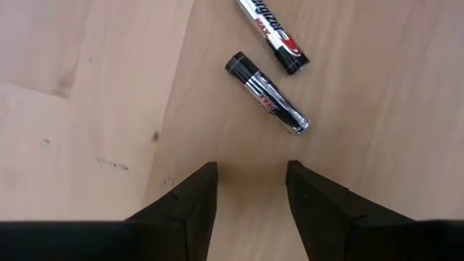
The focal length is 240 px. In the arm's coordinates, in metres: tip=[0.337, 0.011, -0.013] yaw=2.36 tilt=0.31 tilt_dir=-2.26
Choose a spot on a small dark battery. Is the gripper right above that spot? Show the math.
Small dark battery: pixel (241, 66)
Spot straight below the gripper: (255, 174)
Error right in the image ≈ -0.007 m
Error up in the image ≈ 0.047 m
Image right, in the arm's axes = (cos(yaw), sin(yaw)) = (cos(2.36), sin(2.36)) = (-0.710, 0.704)
Image up, in the arm's axes = (-sin(yaw), cos(yaw)) = (-0.704, -0.710)
Move = error right * image right + error up * image up = -0.007 * (-0.710, 0.704) + 0.047 * (-0.704, -0.710) = (-0.028, -0.038) m
Target = tip + move = (0.337, 0.011) + (-0.028, -0.038) = (0.309, -0.027) m
Length of the move = sqrt((-0.028)^2 + (-0.038)^2) = 0.047 m
Lined up (within 0.02 m)? 0.047 >= 0.02, so no
